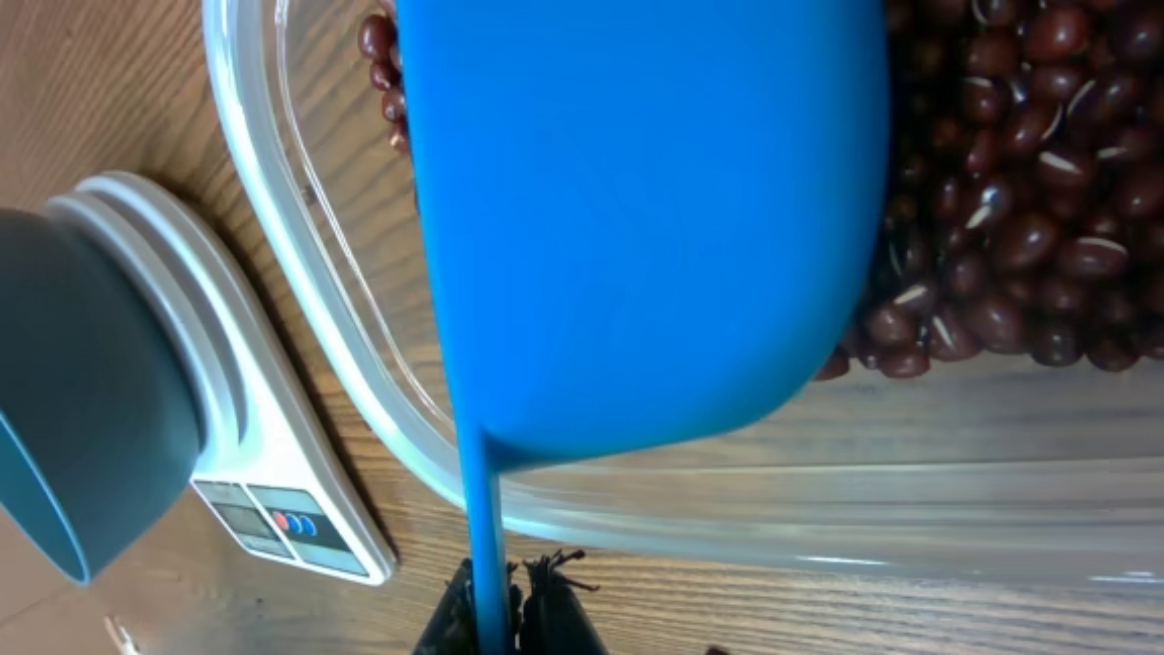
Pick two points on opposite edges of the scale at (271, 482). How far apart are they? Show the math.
Real size ≈ 21.5 cm
Edges: (106, 173), (322, 573)
Size in the image = √((322 - 106)² + (573 - 173)²) = 455 px
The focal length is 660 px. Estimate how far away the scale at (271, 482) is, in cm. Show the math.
Distance = focal length · real size / size in the image = 660 · 21.5 / 455 = 31.2 cm
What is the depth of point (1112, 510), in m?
0.127
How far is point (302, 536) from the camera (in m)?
0.332
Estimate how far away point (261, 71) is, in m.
0.113
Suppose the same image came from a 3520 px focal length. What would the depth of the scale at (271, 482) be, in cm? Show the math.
Distance = focal length · real size / size in the image = 3520 · 21.5 / 455 = 166.3 cm
